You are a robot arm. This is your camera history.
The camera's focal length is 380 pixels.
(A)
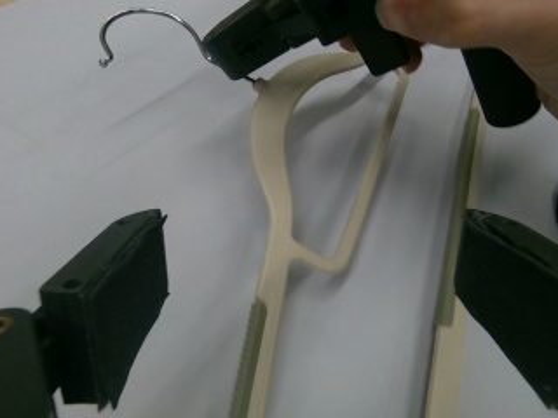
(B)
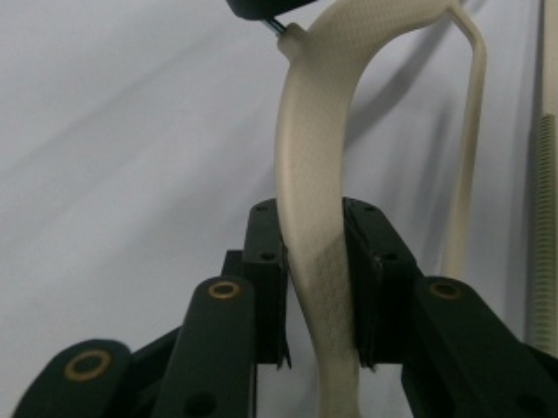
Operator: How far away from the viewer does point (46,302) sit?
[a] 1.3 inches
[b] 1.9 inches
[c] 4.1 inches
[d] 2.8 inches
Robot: [c]
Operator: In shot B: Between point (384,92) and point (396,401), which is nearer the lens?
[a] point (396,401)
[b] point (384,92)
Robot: [a]
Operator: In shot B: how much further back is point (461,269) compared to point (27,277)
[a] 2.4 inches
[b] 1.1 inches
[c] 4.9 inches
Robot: [b]
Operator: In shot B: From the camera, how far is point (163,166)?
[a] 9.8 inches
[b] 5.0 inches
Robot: [b]
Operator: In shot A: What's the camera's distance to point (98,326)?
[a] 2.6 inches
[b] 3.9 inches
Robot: [a]
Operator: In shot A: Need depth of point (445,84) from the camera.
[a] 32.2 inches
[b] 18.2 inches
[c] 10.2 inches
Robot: [c]
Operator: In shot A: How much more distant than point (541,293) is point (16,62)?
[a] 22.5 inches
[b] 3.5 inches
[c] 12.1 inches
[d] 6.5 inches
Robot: [d]
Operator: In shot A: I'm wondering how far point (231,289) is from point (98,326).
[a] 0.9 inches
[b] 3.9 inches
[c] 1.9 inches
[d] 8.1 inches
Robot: [b]
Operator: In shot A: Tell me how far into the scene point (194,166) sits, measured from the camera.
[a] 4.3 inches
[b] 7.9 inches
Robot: [b]
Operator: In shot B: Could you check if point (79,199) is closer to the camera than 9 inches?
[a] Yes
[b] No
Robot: [a]
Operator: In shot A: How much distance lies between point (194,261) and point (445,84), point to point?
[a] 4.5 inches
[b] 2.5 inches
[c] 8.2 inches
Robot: [c]
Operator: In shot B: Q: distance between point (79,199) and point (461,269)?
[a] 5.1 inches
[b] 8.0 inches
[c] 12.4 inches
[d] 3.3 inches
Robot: [a]
